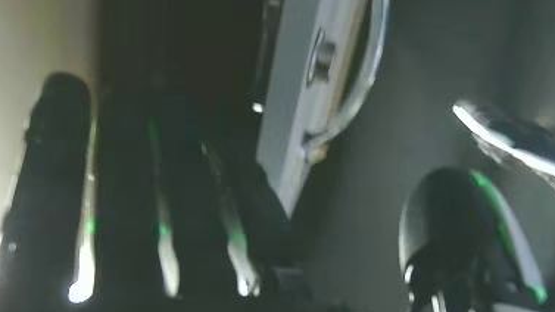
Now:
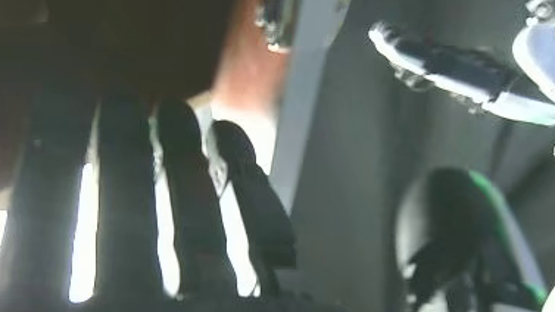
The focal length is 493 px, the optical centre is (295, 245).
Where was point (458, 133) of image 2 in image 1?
[528, 208]
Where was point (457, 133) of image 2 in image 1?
[527, 208]
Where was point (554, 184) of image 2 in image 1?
out of view
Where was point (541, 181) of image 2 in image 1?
out of view
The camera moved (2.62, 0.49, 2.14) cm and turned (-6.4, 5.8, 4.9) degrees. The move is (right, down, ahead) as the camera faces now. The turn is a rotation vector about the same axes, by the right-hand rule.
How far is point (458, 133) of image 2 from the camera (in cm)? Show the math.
Match in image 1: (528, 208)
Lens distortion: small
Corrected for the turn = (528, 208) rotated by (6.4, -5.8, -4.9) degrees = (467, 137)
Parallax in x = 467 - 458 = 9 px, too small to triangulate
Depth ≈ 91.3 cm
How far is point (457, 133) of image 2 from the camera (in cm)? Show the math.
Match in image 1: (527, 208)
Lens distortion: small
Corrected for the turn = (527, 208) rotated by (6.4, -5.8, -4.9) degrees = (466, 137)
Parallax in x = 466 - 457 = 9 px, too small to triangulate
Depth ≈ 91.5 cm
